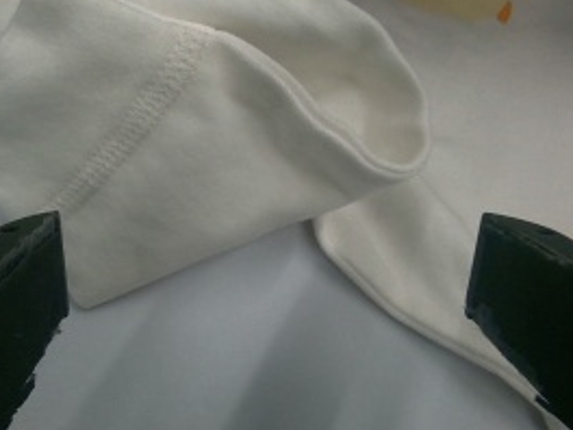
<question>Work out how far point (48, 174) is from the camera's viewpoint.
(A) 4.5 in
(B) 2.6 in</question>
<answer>A</answer>
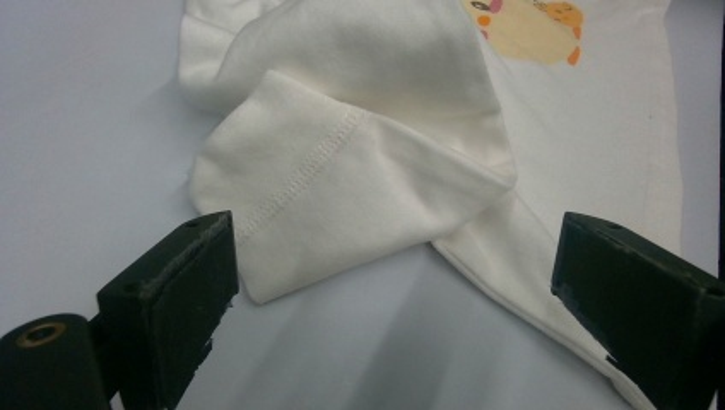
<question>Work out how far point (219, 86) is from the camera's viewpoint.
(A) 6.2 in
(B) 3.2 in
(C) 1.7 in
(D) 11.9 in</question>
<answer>A</answer>
